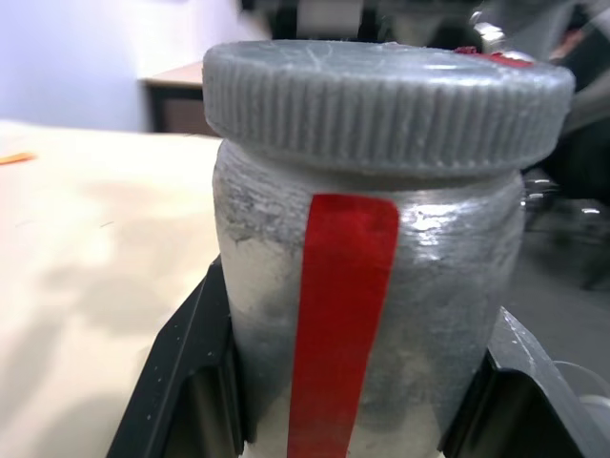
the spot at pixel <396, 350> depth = 53 mm.
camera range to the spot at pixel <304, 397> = 57 mm.
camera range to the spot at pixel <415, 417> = 59 mm.
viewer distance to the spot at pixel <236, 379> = 63 mm.
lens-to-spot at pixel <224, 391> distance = 60 mm.
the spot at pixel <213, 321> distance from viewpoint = 64 mm.
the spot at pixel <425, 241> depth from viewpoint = 52 mm.
